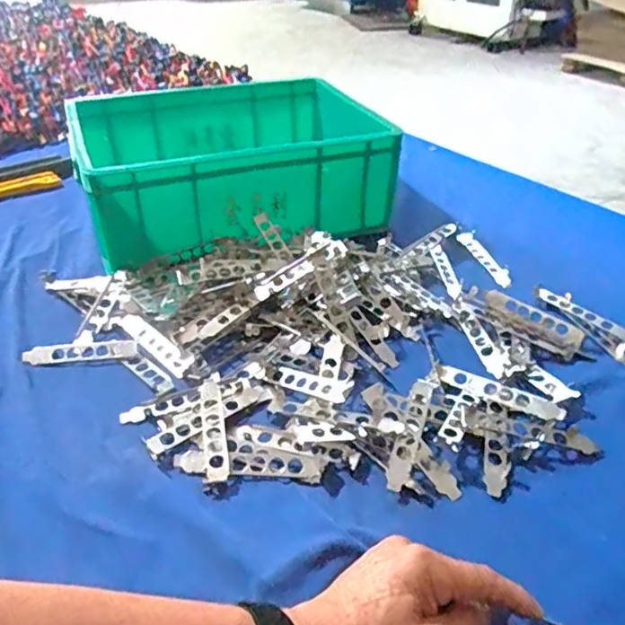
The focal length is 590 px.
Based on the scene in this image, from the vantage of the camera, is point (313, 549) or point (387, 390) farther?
point (387, 390)

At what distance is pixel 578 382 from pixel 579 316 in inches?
4.50

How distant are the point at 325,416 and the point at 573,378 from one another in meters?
0.257

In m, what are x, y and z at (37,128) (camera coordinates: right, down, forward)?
(-0.552, -0.368, 1.174)

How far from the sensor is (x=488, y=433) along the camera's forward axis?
0.508 metres

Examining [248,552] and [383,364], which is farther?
[383,364]

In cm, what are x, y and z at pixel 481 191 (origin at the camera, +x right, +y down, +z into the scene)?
(28.5, -20.3, 98.6)

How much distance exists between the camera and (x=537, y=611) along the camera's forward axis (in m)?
0.346

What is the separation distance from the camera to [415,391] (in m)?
0.546

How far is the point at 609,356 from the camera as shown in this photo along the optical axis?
0.613m

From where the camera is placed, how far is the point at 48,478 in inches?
19.00

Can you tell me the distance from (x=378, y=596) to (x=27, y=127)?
3.822 feet

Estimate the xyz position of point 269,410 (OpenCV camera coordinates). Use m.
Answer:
(-0.039, 0.090, 0.537)

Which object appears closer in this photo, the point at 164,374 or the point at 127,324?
the point at 164,374

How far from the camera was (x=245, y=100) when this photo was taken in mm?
962

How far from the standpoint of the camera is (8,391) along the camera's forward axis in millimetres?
574

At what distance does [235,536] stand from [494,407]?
26.0 centimetres

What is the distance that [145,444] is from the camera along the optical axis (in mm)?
501

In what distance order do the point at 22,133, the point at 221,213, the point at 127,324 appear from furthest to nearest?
the point at 22,133
the point at 221,213
the point at 127,324

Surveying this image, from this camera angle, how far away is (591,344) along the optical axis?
62.1 cm

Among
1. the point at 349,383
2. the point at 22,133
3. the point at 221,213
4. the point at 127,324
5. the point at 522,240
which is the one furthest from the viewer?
the point at 22,133

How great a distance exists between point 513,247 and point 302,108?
0.435 metres

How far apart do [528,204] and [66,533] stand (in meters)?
0.804
